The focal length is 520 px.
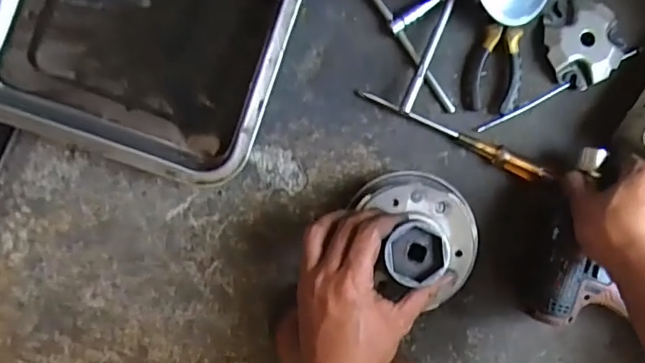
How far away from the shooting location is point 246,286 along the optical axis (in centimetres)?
54.8

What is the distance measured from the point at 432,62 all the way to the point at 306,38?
12.7cm

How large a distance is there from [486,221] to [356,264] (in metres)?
0.201

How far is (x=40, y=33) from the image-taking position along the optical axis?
1.798 ft

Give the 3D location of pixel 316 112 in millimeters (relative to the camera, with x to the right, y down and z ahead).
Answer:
(-2, -68, 543)

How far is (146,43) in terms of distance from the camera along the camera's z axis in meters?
0.552

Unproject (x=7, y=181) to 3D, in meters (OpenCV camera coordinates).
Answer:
(-0.285, 0.004, 0.564)

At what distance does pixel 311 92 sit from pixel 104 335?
0.315 meters

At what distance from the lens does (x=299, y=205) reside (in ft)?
1.768

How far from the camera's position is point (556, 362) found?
51.4 cm

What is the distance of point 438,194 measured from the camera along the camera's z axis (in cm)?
45.4

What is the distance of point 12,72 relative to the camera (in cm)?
54.7

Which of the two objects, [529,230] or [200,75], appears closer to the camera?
[529,230]

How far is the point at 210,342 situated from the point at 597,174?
0.421 metres

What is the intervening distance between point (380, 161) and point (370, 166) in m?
0.011

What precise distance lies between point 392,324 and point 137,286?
27.6cm

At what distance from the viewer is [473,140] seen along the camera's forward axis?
1.670 feet

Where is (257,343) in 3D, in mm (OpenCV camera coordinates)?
(-62, 166, 541)

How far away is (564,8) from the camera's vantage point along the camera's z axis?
0.515m

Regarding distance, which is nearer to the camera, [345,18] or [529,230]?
[529,230]
